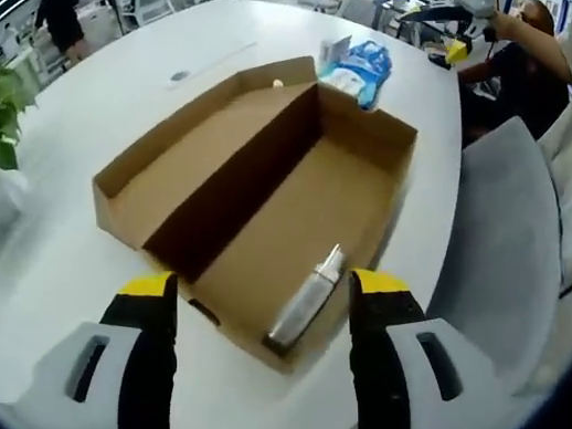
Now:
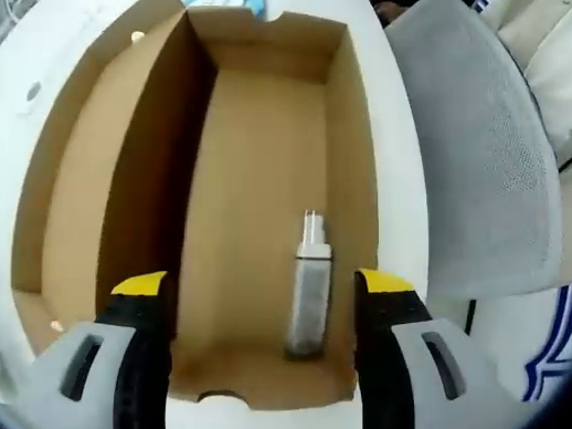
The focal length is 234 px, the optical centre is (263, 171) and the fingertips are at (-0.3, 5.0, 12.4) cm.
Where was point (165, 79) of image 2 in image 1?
[282, 126]
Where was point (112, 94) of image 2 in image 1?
[241, 113]
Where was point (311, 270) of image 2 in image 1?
[318, 284]
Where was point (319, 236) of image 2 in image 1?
[336, 265]
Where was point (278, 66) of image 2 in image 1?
[364, 148]
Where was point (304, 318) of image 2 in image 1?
[292, 315]
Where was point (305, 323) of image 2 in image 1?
[291, 318]
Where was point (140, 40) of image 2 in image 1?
[279, 87]
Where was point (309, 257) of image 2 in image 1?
[322, 275]
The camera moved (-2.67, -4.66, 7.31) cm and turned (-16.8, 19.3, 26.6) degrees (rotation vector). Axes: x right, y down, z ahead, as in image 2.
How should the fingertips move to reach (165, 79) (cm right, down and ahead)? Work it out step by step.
Match in image 1: (282, 126)
Lens distortion: too large to triangulate
Depth by eye: about 16.3 cm
Right of the camera: about -7.8 cm
Down from the camera: about -7.3 cm
Offset = (right, down, depth) - fingertips = (-7.8, -7.3, 16.3) - (-0.3, 5.0, 12.4) = (-7.5, -12.3, 3.9) cm
Between the fingers? no
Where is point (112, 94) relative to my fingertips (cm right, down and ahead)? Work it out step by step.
Match in image 1: (241, 113)
Lens distortion: too large to triangulate
Depth by eye: about 16.6 cm
Right of the camera: about -13.4 cm
Down from the camera: about -6.8 cm
Offset = (right, down, depth) - fingertips = (-13.4, -6.8, 16.6) - (-0.3, 5.0, 12.4) = (-13.1, -11.8, 4.2) cm
Between the fingers? no
